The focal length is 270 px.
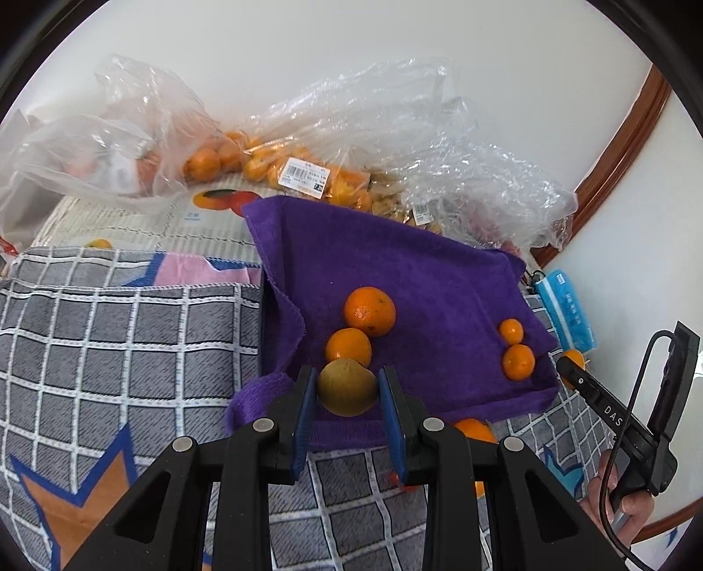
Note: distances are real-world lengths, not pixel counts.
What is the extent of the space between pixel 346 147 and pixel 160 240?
9.19 inches

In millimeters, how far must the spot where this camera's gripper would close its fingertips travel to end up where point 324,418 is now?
57

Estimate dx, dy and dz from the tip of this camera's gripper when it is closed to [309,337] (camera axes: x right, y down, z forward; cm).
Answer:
(-2.7, -1.0, 6.9)

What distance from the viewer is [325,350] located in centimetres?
18.3

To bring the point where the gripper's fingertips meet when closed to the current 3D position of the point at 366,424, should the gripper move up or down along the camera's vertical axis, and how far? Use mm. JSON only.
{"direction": "down", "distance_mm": 34}

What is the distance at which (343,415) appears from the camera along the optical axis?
0.12m

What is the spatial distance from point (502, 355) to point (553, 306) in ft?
0.69

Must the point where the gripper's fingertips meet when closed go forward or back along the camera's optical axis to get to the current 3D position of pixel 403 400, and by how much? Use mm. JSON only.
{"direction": "back", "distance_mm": 40}

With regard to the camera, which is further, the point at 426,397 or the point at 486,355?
the point at 486,355

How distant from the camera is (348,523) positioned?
0.434 ft

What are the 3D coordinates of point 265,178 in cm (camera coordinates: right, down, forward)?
(-9.7, -15.2, 28.8)

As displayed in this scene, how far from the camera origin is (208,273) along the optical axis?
20.0 centimetres

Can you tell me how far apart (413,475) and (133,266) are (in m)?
0.24

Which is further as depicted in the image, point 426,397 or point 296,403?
point 426,397

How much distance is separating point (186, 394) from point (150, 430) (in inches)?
1.41

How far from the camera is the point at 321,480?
0.15m

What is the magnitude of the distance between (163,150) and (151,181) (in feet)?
0.28

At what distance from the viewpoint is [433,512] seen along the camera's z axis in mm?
47

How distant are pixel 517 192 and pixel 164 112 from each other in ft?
1.21

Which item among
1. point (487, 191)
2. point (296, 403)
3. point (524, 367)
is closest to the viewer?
point (296, 403)

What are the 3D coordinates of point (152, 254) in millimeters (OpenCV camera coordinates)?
(-167, -44, 187)

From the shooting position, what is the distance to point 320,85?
230mm

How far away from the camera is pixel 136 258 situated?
178 millimetres

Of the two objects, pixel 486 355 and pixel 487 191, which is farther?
pixel 487 191

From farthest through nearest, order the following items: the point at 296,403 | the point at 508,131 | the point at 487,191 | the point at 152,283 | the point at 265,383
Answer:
the point at 508,131 > the point at 487,191 > the point at 152,283 > the point at 265,383 > the point at 296,403

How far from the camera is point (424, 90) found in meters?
0.23

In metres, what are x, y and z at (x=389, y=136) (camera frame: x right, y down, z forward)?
(0.056, -0.216, 0.295)
